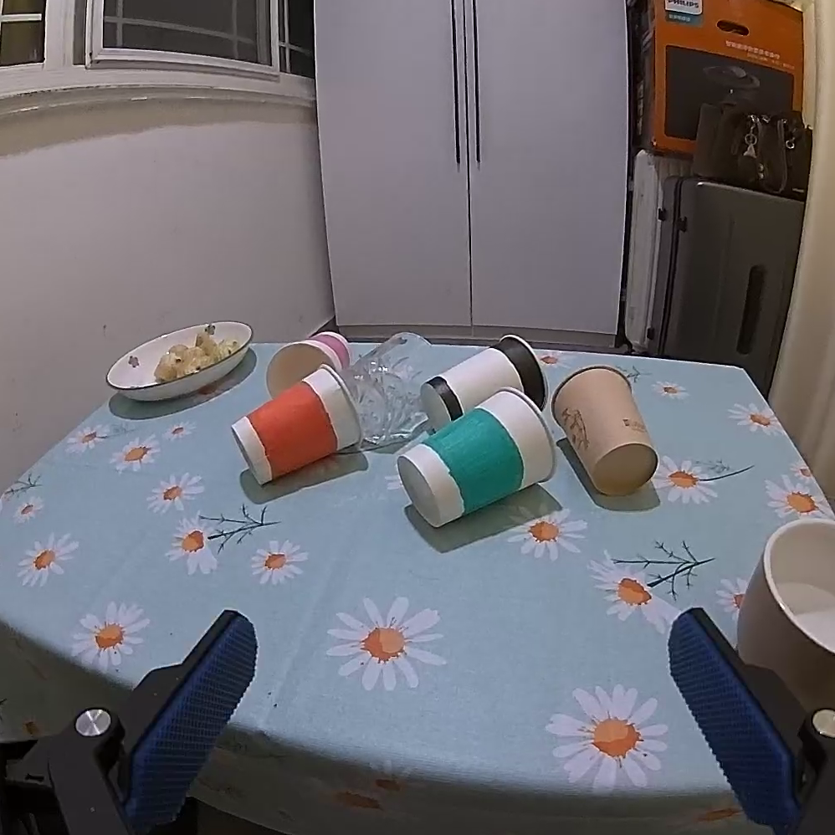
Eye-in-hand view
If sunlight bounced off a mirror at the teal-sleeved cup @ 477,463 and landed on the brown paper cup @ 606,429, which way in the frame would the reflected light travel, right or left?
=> right
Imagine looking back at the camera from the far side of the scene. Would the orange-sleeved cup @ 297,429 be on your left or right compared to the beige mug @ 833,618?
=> right
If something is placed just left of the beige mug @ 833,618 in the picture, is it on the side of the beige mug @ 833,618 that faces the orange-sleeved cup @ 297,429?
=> yes
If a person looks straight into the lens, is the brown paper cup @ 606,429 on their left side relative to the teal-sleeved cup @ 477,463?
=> yes
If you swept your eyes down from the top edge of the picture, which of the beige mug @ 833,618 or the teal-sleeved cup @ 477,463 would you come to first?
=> the teal-sleeved cup
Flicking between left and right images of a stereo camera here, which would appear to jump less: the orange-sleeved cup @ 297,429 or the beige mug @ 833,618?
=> the orange-sleeved cup
